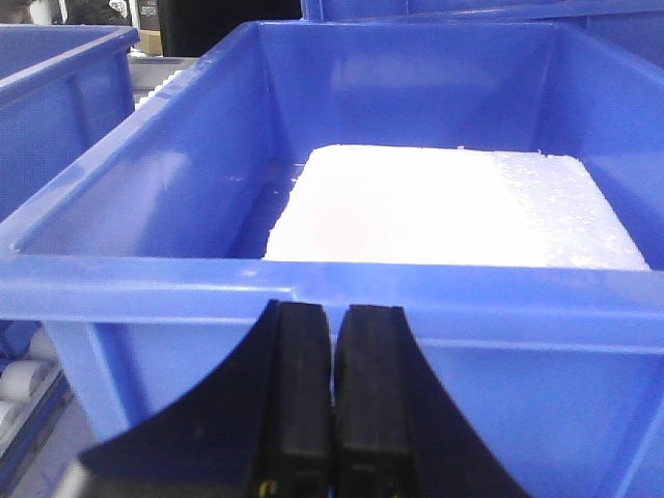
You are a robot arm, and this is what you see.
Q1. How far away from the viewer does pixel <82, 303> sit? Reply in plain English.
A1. 161 millimetres.

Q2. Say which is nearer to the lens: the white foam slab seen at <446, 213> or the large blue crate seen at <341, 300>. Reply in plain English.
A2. The large blue crate is nearer the lens.

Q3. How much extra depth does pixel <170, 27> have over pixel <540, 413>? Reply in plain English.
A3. Depth difference is 1112 millimetres.

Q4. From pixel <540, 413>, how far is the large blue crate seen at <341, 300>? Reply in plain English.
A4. Looks like 102 millimetres.

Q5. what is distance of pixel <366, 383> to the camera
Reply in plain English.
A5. That's 91 millimetres.

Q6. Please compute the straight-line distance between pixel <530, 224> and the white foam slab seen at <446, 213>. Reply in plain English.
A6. 58 millimetres or so.

